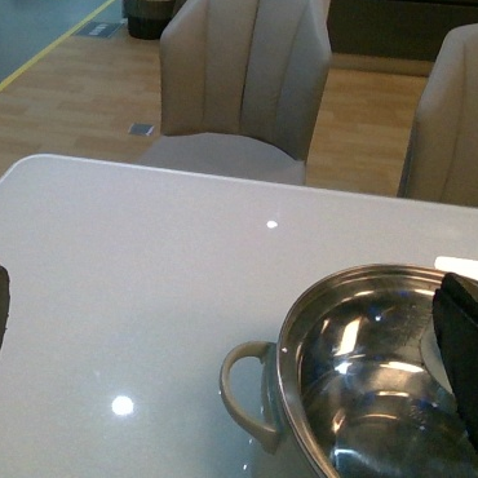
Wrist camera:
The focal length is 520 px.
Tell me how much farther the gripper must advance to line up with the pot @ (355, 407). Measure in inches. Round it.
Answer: Close to 7 inches.
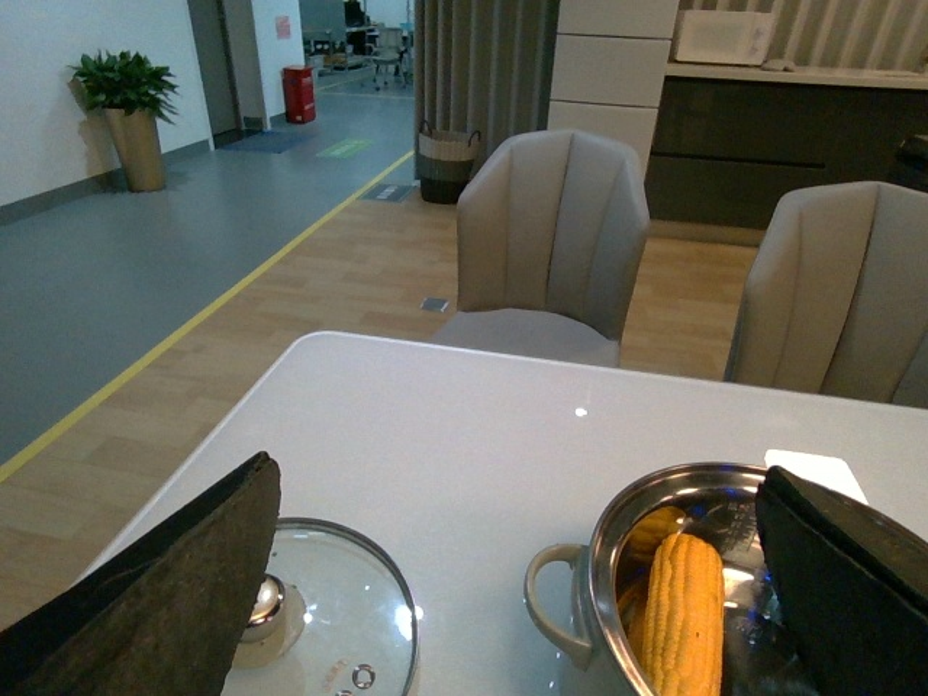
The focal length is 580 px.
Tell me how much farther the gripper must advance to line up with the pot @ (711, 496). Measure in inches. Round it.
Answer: Close to 9 inches.
